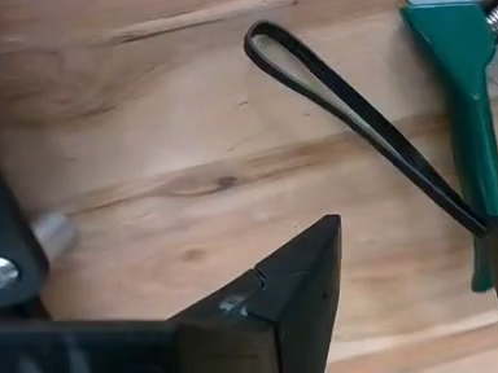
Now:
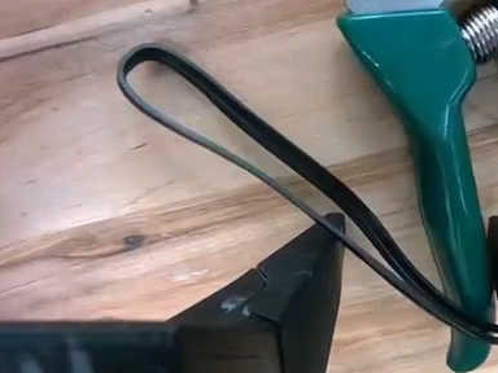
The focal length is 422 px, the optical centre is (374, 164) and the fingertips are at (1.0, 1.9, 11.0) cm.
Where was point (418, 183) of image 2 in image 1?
[454, 140]
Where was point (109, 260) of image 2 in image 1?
[205, 199]
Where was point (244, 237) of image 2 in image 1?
[312, 182]
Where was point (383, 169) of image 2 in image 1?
[427, 126]
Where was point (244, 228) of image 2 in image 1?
[314, 174]
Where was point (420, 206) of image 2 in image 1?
[455, 160]
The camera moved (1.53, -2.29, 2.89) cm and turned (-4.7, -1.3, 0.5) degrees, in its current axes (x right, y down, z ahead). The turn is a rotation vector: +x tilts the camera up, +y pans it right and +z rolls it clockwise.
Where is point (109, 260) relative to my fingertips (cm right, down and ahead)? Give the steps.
Match in image 1: (205, 199)
Lens distortion: small
Without the rotation = (205, 199) rotated by (4.7, 1.3, -0.5) degrees = (217, 166)
Disparity in x = 217 - 109 = 108 px
Pixels from centre = 217 - 374 = -157 px
Depth = (focal length · move right - pixels from centre · move ahead) / disparity = (422 · 1.53 - (-157) · 2.89) / 108 = (645.66 - (-453.73)) / 108 = 1099.39 / 108 = 10.2 cm
Right of the camera = (x - centre x) · depth / focal length = (109 - 374) · 10.2 / 422 = -6.4 cm
Down from the camera = (y - centre y) · depth / focal length = (260 - 164) · 10.2 / 422 = 2.3 cm
From the fingertips = (right, down, depth) - fingertips = (-6.4, 2.3, 10.2) - (1.0, 1.9, 11.0) = (-7.4, 0.4, -0.8) cm
Between the fingers? no
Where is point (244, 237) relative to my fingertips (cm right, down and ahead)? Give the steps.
Match in image 1: (312, 182)
Lens distortion: small
Without the rotation = (312, 182) rotated by (4.7, 1.3, -0.5) degrees = (322, 148)
Disparity in y = 148 - 237 = -89 px
Pixels from centre = 148 - 164 = -16 px
Depth = (focal length · move down - pixels from centre · move ahead) / disparity = (422 · (-2.29) - (-16) · 2.89) / (-89) = (-966.38 - (-46.24)) / (-89) = -920.14 / (-89) = 10.3 cm
Right of the camera = (x - centre x) · depth / focal length = (244 - 374) · 10.3 / 422 = -3.2 cm
Down from the camera = (y - centre y) · depth / focal length = (237 - 164) · 10.3 / 422 = 1.8 cm
From the fingertips = (right, down, depth) - fingertips = (-3.2, 1.8, 10.3) - (1.0, 1.9, 11.0) = (-4.2, -0.1, -0.7) cm
Between the fingers? maybe
